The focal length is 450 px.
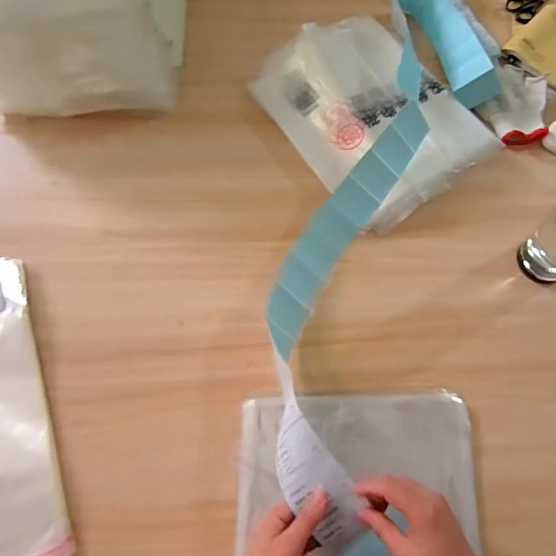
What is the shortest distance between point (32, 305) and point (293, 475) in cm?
37.3

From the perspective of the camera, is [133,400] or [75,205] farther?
[75,205]

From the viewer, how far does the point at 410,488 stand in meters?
0.384

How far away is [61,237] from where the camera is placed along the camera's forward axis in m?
0.610

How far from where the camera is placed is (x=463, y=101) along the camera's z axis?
0.606 meters

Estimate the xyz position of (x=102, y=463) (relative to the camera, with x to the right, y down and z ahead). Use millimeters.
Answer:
(-181, 193, 512)

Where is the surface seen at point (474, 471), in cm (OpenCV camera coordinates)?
(21.4, 20.8, 48.0)

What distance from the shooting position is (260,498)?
482 millimetres

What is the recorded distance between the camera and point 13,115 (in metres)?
0.679

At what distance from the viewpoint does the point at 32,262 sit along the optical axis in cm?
60.2

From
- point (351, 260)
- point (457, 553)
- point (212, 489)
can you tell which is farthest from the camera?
point (351, 260)

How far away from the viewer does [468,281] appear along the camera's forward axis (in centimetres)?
55.4

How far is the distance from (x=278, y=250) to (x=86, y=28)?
14.12 inches

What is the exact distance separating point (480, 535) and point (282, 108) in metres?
0.576

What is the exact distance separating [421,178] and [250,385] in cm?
33.6

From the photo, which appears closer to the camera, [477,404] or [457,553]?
[457,553]

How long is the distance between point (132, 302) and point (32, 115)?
325 mm

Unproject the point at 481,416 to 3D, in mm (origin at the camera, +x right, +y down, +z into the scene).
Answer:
(232, 157, 498)

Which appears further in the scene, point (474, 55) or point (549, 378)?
point (474, 55)

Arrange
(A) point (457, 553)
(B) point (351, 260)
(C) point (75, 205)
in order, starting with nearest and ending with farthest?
(A) point (457, 553), (B) point (351, 260), (C) point (75, 205)

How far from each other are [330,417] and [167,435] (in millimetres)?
177

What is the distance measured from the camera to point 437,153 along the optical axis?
56.9cm

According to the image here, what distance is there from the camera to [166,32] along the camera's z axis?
0.639m
